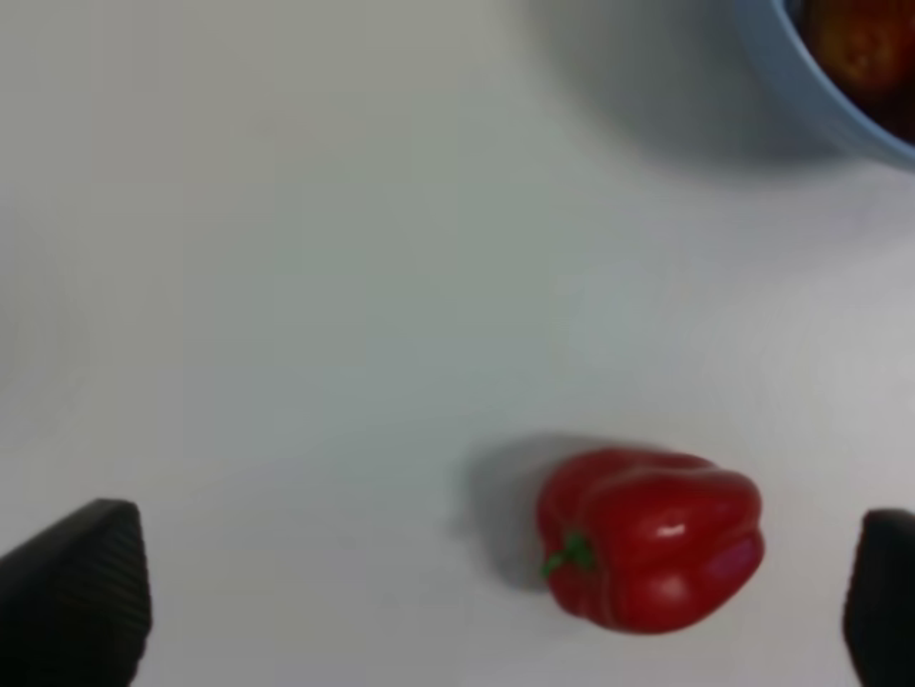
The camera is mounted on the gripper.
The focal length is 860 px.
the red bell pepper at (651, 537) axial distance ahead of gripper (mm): 156
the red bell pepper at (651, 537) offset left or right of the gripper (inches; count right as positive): +2.5
